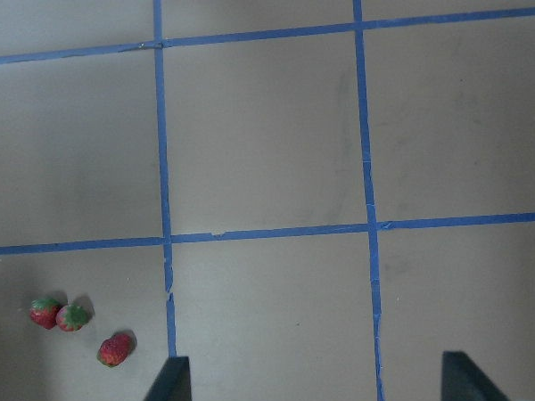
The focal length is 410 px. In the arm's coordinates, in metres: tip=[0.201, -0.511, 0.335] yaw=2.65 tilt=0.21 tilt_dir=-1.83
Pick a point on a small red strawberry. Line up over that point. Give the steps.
Small red strawberry: pixel (44, 309)
Going straight down, the gripper lands at: (311, 293)
Gap right in the image ≈ -0.308 m
Gap up in the image ≈ -0.012 m
Image right, in the arm's axes = (cos(yaw), sin(yaw)) = (cos(2.65), sin(2.65)) = (-0.882, 0.472)
Image up, in the arm's axes = (-sin(yaw), cos(yaw)) = (-0.472, -0.882)
Move = gap right × image right + gap up × image up = -0.308 × (-0.882, 0.472) + (-0.012) × (-0.472, -0.882) = (0.277, -0.135) m
New position = tip + move = (0.201, -0.511) + (0.277, -0.135) = (0.478, -0.646) m
Length of the move = √(0.277² + (-0.135)²) = 0.308 m
Lined up to begin with (within 0.02 m)? 0.308 ≥ 0.02, so no
